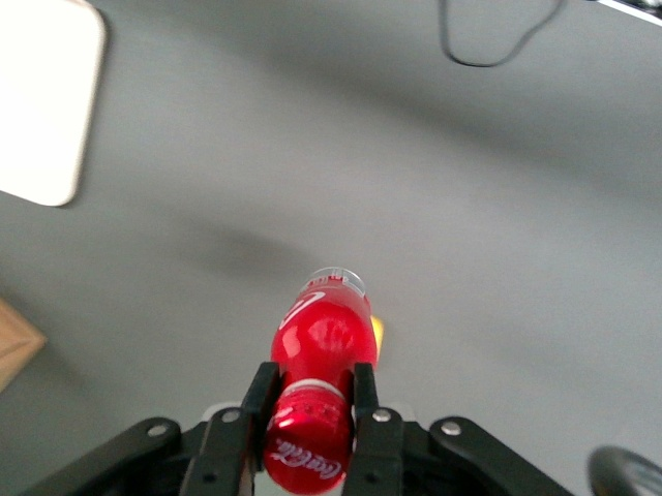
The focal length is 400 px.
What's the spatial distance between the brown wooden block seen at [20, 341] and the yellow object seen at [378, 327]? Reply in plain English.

19.6 in or so.

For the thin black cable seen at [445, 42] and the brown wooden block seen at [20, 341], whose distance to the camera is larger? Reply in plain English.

That's the brown wooden block.

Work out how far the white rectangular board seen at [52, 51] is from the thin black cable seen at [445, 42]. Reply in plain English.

Somewhere around 18.9 in.

